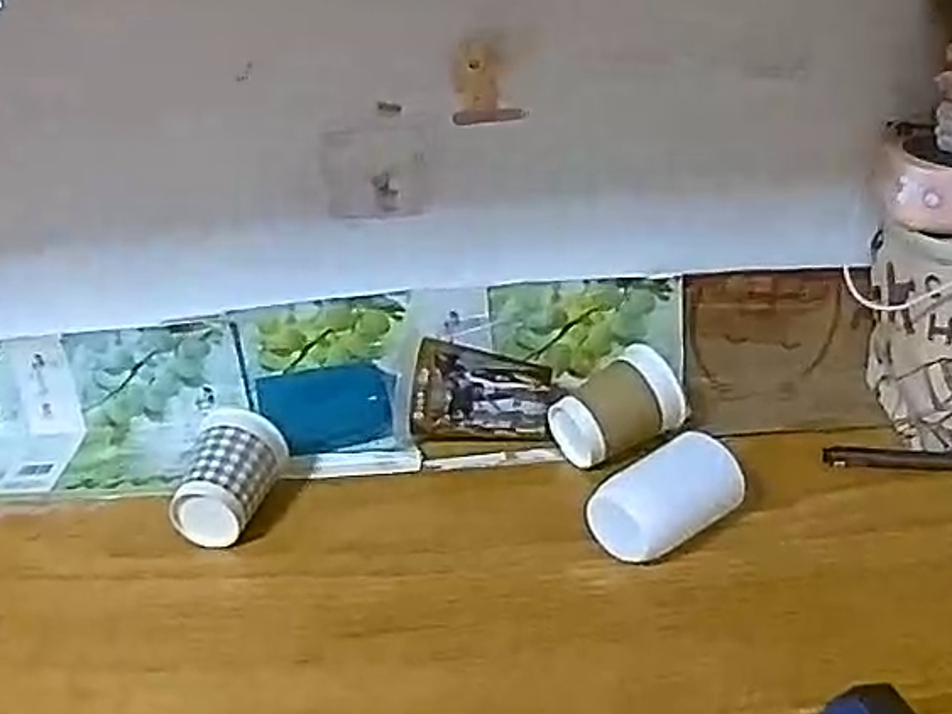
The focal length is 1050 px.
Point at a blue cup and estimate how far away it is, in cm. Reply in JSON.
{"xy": [337, 408], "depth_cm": 82.1}
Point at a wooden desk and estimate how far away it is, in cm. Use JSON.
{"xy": [536, 642], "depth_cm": 60.3}
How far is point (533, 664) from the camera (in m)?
0.587
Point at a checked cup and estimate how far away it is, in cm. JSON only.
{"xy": [227, 476], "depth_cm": 72.4}
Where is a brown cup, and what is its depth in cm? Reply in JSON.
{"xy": [616, 405], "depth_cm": 73.9}
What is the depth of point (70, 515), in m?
0.796
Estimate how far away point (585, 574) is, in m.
0.653
